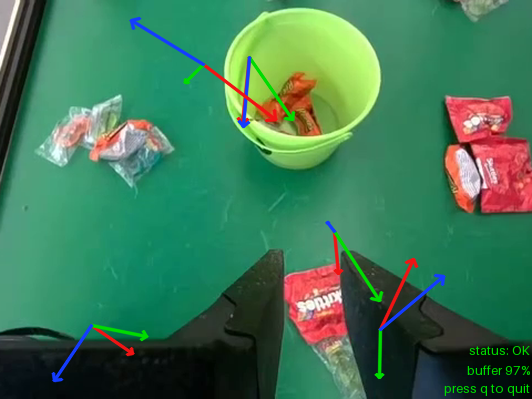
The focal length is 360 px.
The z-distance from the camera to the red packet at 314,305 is 37.8 cm.
